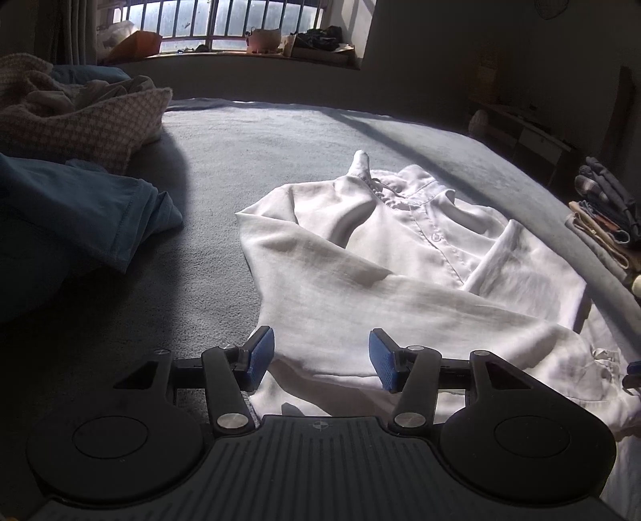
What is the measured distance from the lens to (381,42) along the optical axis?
1.225 metres

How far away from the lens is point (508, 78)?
1324 mm

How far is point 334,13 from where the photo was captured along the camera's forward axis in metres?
1.527

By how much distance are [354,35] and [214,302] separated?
176.2cm

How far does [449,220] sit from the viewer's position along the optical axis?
0.365 metres

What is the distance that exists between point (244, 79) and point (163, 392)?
1.514 m

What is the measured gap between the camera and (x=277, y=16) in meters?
1.508

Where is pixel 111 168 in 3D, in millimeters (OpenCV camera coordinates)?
(-272, -124, 307)

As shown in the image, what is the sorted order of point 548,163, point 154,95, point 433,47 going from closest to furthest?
1. point 154,95
2. point 548,163
3. point 433,47

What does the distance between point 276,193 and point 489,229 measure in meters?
0.284

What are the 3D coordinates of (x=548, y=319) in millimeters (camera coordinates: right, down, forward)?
(246, 60, 254)

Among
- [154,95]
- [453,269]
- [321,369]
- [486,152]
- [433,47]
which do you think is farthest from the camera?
[433,47]

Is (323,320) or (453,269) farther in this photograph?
(453,269)

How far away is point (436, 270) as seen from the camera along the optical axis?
10.96 inches

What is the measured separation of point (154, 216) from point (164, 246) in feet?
0.112

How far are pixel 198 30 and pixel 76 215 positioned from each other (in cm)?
205.5

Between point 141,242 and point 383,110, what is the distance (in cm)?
155.2

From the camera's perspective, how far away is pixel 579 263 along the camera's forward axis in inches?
15.27

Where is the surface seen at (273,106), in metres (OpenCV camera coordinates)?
(-0.134, -0.441, 0.751)

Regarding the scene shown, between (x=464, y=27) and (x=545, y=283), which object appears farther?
(x=464, y=27)

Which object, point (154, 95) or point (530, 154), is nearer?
point (154, 95)

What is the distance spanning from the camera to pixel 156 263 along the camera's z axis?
0.750ft

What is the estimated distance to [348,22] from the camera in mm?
1381
